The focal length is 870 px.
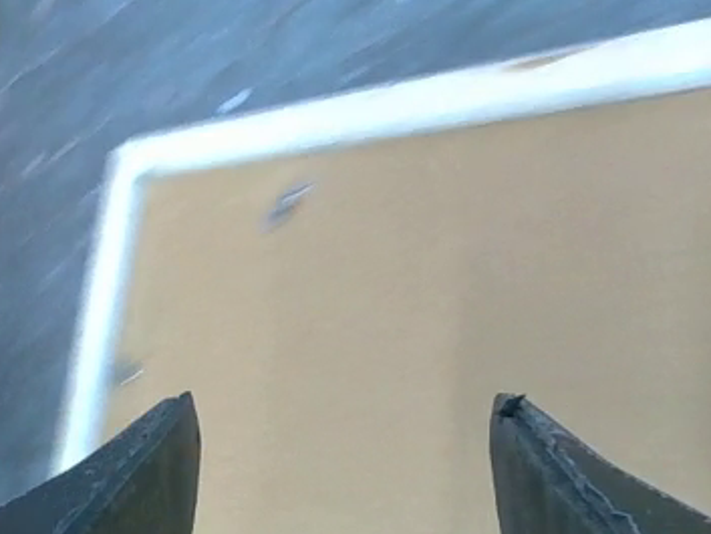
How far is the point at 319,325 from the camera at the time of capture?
12.83 inches

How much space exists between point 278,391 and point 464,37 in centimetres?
14.8

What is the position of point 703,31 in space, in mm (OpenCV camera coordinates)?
(103, -70, 262)

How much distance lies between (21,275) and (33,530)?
1.336ft

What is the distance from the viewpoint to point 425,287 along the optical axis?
30.1cm

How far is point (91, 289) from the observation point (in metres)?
0.42

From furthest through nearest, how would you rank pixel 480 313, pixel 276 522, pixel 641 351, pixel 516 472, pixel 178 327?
1. pixel 178 327
2. pixel 276 522
3. pixel 480 313
4. pixel 641 351
5. pixel 516 472

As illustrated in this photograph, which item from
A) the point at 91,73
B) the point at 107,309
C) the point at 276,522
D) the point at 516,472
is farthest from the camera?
the point at 91,73

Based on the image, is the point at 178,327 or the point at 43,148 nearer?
the point at 178,327

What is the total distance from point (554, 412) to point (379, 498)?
0.07 m

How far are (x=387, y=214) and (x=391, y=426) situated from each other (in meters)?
0.08

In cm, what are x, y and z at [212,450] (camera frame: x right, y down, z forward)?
(-5.7, 7.3, 34.3)

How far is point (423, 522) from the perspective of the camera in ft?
0.91

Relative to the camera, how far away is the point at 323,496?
0.30 meters

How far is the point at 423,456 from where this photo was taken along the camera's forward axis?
0.28 m

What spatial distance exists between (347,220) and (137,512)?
0.754ft

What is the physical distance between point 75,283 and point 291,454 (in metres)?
0.17

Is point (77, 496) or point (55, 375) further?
point (55, 375)

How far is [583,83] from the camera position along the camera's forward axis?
28.3cm

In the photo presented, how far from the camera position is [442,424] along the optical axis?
28.2cm

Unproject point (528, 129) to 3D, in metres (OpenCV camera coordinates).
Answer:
(0.058, -0.045, 0.293)

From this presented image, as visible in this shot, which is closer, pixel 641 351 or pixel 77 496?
pixel 77 496

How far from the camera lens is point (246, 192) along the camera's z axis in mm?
372
